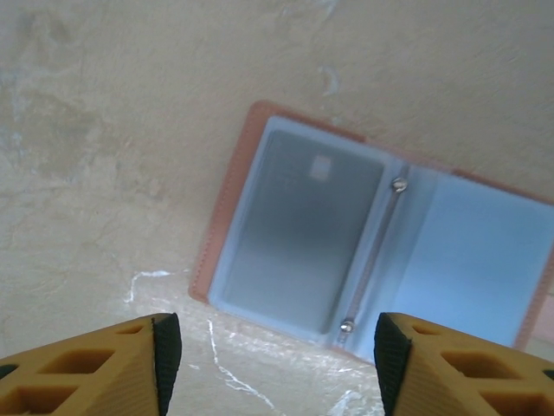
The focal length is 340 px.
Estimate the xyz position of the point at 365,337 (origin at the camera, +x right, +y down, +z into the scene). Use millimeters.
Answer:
(45, 64, 167)

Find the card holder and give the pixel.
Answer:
(485, 251)

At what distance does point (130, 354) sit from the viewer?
0.223ft

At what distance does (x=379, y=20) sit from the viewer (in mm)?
163

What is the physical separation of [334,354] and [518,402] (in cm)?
12.2

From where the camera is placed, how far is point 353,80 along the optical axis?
16.6 cm

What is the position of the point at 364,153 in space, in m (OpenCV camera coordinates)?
(0.041, -0.024, 0.157)

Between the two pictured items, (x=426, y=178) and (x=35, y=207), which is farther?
(x=35, y=207)

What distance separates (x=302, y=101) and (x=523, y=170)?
4.33 inches

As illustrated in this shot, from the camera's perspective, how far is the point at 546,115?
0.158 metres

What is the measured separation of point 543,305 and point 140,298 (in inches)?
7.92

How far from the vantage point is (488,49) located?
0.159 m

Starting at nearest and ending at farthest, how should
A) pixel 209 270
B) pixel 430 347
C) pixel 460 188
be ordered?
pixel 430 347, pixel 460 188, pixel 209 270

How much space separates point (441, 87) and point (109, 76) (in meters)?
0.167

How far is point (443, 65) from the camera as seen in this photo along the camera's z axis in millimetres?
161

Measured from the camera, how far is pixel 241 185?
6.70 inches

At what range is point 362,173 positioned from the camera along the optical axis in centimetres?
15.9
